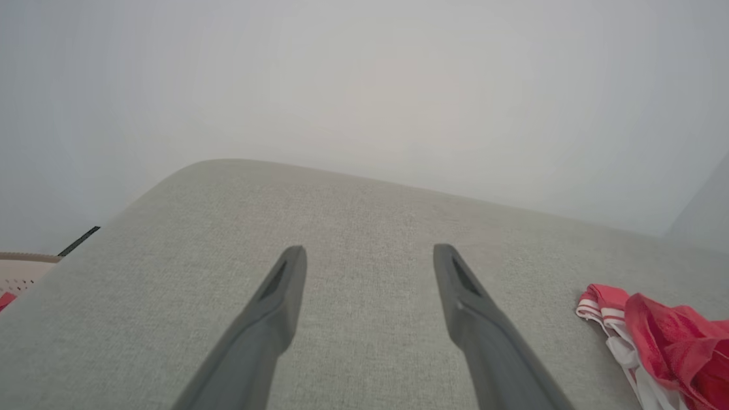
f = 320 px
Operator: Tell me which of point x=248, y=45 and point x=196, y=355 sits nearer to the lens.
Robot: point x=196, y=355
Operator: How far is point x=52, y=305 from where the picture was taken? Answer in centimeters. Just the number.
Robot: 23.4
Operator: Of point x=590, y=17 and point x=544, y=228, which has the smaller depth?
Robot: point x=544, y=228
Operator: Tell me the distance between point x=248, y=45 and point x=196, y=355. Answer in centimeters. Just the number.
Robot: 48.7
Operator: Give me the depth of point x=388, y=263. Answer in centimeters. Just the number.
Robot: 29.4
